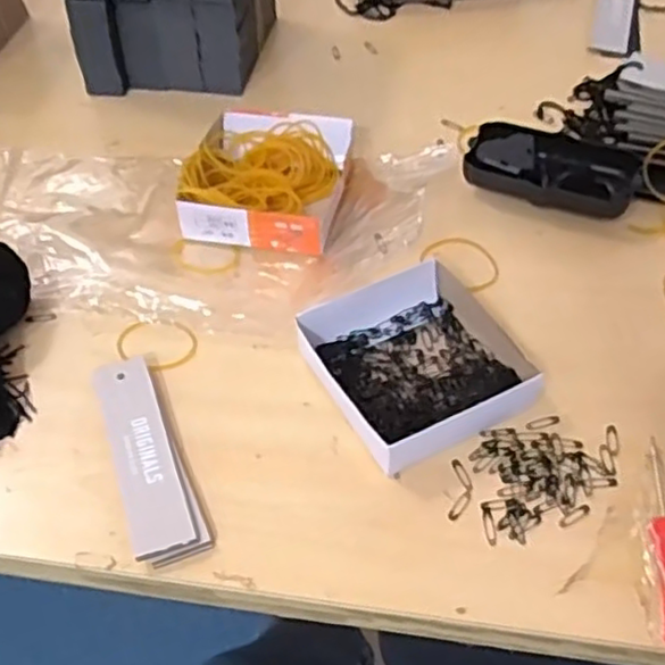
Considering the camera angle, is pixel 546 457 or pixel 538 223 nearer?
pixel 546 457

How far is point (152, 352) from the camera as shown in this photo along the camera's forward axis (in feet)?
1.461

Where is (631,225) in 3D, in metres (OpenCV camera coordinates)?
(0.196, -0.067, 0.516)

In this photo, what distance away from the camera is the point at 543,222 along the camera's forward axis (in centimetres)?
52.0

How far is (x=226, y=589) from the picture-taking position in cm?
34.6

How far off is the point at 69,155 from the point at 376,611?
42.5cm

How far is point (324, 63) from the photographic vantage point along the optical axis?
66.0 cm

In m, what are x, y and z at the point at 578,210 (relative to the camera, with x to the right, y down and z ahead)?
(0.159, -0.076, 0.511)

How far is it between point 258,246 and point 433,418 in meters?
0.173

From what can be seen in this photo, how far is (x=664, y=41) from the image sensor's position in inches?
26.45

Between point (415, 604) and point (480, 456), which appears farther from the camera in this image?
point (480, 456)

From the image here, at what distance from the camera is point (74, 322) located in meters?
0.463

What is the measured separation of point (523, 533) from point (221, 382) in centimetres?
18.8

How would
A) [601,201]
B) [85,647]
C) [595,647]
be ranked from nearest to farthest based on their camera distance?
1. [595,647]
2. [601,201]
3. [85,647]

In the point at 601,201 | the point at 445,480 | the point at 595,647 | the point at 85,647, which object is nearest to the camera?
the point at 595,647

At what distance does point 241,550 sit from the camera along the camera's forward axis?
1.179 ft

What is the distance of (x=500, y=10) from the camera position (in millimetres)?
716

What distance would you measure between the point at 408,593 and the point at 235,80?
0.435 m

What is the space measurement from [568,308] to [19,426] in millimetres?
333

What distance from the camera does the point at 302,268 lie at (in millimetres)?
490

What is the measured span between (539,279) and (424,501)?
180 mm

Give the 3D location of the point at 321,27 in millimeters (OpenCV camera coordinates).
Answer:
(-12, -259, 689)

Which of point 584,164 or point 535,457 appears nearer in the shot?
point 535,457
